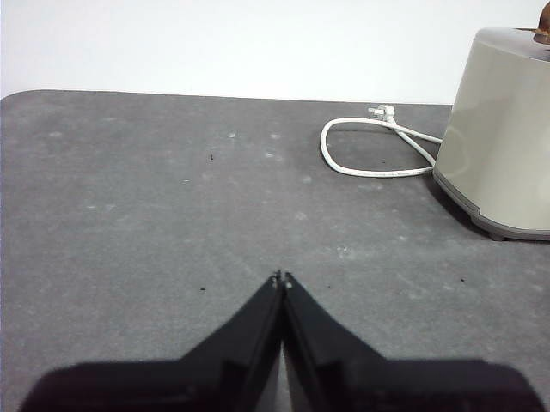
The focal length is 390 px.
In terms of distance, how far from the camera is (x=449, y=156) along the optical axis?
0.435 m

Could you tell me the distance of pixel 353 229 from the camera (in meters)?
0.393

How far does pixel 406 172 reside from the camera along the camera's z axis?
0.506m

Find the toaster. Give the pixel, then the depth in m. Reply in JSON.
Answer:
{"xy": [503, 129], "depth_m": 0.352}

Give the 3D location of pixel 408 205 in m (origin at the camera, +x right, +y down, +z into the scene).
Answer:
(0.145, -0.001, 0.444)

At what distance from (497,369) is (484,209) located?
36.9 cm

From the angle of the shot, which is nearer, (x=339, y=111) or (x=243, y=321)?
(x=243, y=321)

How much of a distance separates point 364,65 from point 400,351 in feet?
2.064

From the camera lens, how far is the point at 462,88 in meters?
0.414

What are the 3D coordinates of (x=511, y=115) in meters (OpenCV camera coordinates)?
(0.201, -0.080, 0.342)

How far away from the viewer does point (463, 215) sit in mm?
431

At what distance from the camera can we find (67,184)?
0.426 meters

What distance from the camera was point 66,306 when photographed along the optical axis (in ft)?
0.921

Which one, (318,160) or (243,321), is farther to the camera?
(318,160)

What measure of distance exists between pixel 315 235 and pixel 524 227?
0.198 m

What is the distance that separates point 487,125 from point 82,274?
37.9cm

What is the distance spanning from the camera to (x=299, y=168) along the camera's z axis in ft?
1.665

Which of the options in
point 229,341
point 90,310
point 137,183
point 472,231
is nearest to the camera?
point 229,341
